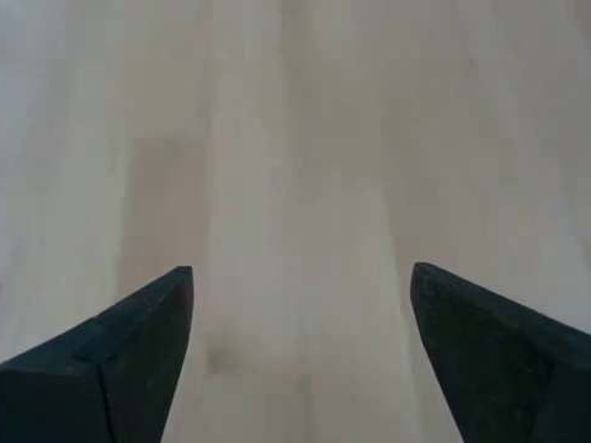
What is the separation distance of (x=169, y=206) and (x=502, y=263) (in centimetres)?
17.3

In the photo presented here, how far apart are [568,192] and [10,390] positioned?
0.253 metres

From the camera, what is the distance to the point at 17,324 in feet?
0.616

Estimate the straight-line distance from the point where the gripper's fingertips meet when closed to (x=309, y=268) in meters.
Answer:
0.093

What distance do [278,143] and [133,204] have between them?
0.290 feet

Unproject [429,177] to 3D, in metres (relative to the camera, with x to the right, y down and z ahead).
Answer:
(0.071, -0.024, 0.224)

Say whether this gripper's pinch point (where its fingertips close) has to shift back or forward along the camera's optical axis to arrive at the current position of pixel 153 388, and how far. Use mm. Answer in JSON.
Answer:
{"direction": "back", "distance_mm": 34}

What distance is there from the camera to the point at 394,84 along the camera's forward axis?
24.8 cm

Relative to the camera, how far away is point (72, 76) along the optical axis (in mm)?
249

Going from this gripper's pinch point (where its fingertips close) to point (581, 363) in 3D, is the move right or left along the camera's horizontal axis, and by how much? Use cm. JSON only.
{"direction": "right", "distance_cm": 4.0}

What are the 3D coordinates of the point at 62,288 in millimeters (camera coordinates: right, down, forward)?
(-119, 34, 195)

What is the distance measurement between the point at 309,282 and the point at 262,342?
3.7 centimetres

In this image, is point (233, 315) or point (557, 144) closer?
point (233, 315)

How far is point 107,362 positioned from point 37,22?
0.306 meters

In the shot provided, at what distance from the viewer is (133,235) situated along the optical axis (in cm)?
20.7

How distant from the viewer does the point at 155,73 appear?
0.822 feet

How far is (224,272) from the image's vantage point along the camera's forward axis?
0.201 meters

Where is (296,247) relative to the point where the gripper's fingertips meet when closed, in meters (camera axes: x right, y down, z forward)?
(-0.001, -0.005, 0.097)

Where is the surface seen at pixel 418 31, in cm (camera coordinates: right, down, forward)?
(7.8, -12.2, 26.6)

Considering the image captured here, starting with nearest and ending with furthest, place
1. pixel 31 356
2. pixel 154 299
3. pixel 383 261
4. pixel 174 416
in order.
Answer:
pixel 31 356
pixel 154 299
pixel 174 416
pixel 383 261

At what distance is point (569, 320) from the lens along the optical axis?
196 millimetres

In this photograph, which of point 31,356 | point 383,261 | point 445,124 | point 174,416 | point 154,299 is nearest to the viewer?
point 31,356

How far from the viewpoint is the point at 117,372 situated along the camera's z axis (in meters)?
0.061

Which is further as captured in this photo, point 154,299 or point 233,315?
point 233,315

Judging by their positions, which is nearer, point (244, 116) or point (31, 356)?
point (31, 356)

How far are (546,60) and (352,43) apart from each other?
0.117 m

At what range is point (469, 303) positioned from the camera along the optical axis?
84 mm
